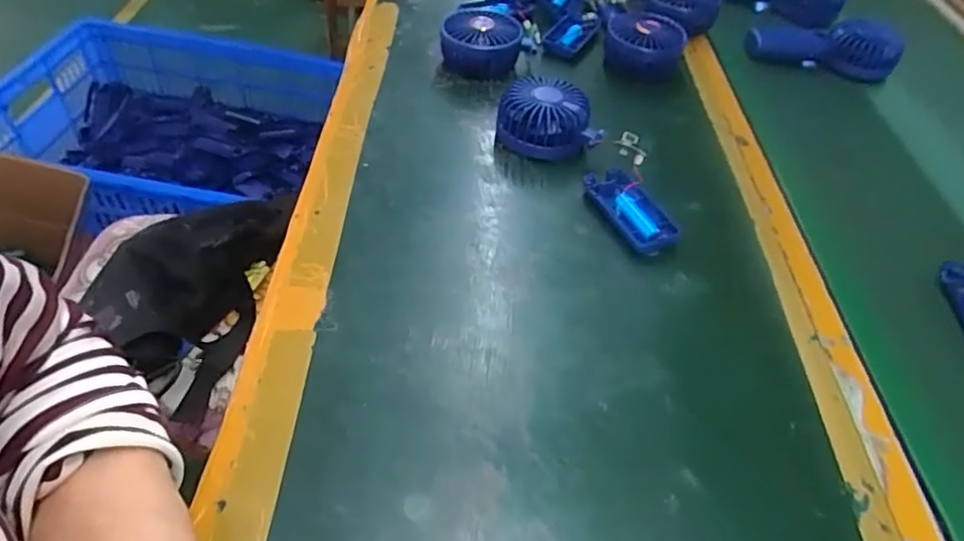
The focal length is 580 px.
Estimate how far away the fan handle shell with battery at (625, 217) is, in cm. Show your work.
Opposite edges: (592, 173), (661, 251)
Actual size ≈ 8.9 cm
Apparent size = √((661 − 592)² + (251 − 173)²) = 104 px
Depth = focal length × actual size / apparent size = 580 × 8.9 / 104 = 49.6 cm
